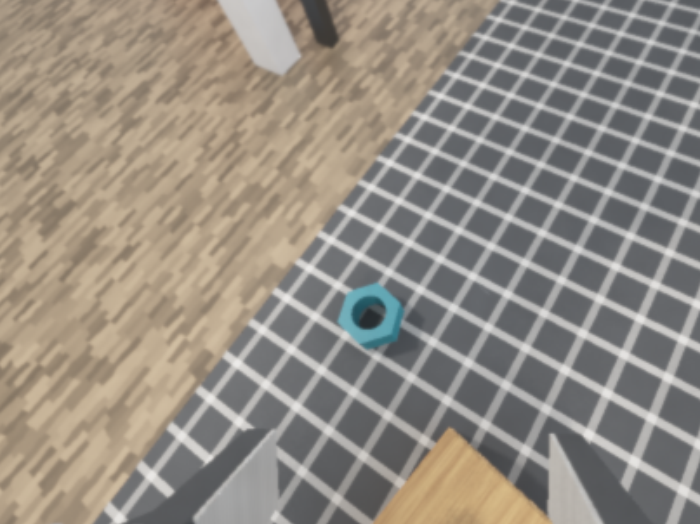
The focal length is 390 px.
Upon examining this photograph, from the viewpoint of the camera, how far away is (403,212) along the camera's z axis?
0.26 meters

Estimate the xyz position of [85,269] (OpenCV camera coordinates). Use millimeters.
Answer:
(-730, 30, 1357)

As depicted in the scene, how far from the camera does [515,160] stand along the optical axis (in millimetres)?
255

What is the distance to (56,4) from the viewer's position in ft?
6.77

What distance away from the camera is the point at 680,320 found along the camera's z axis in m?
0.18

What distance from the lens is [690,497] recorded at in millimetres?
154

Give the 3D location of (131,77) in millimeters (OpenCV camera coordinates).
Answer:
(-763, -688, 1708)

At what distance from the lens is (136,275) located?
129.6 cm

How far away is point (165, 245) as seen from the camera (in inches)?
51.68

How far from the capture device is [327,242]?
272 mm

